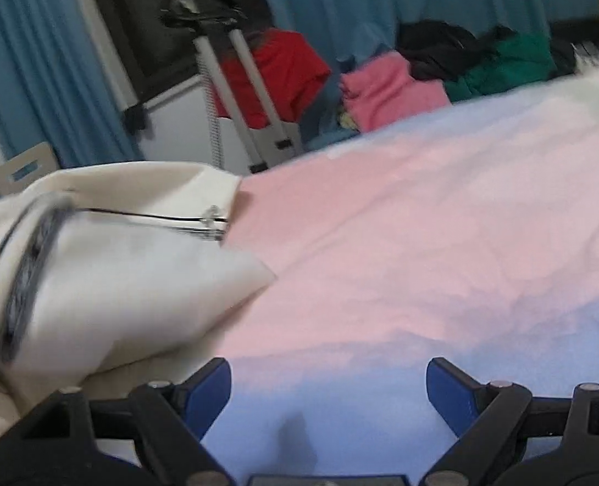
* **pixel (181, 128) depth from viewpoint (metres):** 1.70
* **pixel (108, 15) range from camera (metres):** 1.55
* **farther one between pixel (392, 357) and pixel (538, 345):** pixel (392, 357)
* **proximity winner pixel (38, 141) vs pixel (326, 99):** pixel (326, 99)
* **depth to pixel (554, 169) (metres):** 0.29
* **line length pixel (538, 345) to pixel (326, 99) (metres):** 1.28
